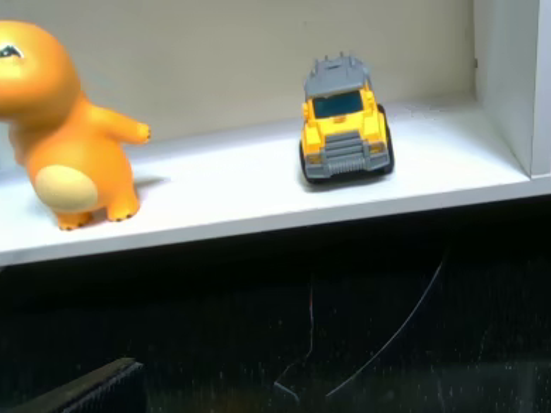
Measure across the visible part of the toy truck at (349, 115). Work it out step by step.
True span ≈ 5.5 cm
Edges: (304, 121), (384, 111)
Span in the image = √((384 - 304)² + (121 - 111)²) = 81 px
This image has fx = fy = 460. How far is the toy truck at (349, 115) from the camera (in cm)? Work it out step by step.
Depth = focal length · true span / span in the image = 460 · 5.5 / 81 = 31.2 cm
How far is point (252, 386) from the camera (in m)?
0.306
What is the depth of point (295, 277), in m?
0.399
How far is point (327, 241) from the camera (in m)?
0.439
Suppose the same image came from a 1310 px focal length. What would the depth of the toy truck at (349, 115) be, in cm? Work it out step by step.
Depth = focal length · true span / span in the image = 1310 · 5.5 / 81 = 89.0 cm
